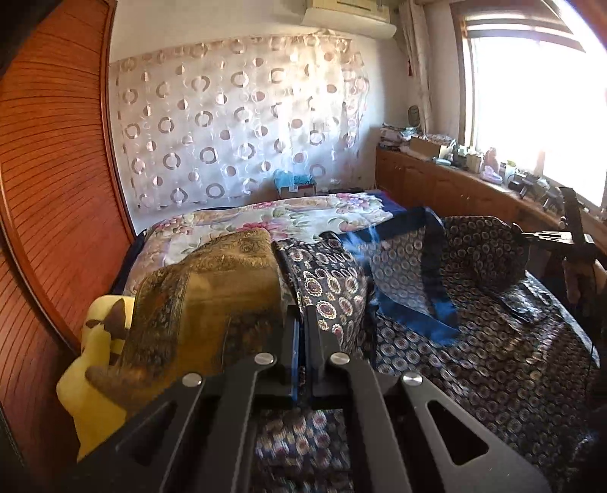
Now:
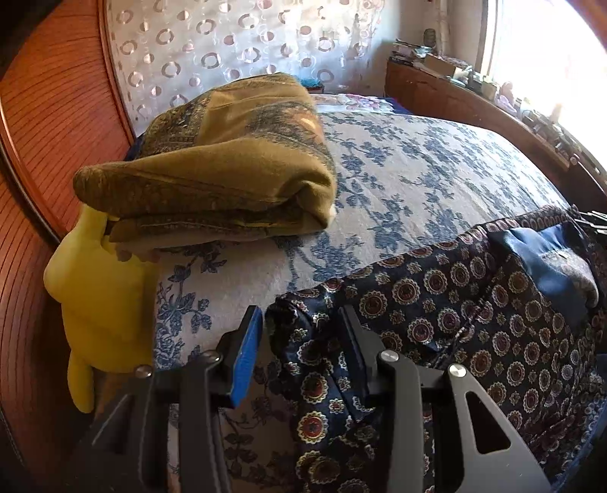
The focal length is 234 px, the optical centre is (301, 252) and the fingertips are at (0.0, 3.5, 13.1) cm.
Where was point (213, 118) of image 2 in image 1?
[190, 319]
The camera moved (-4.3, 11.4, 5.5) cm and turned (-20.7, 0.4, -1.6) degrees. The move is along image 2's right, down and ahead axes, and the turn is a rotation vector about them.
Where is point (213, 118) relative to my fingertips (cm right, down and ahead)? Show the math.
Match in image 1: (190, 319)
Lens distortion: too large to triangulate
Depth ≈ 17.8 cm
Right of the camera ≈ -8.1 cm
Down from the camera ≈ -12.2 cm
From the fingertips = (right, down, depth) − fingertips = (-8.1, -12.2, 17.8) − (0.0, 3.5, 13.1) = (-8.1, -15.7, 4.7) cm
Would closing now pinch that exact spot? no
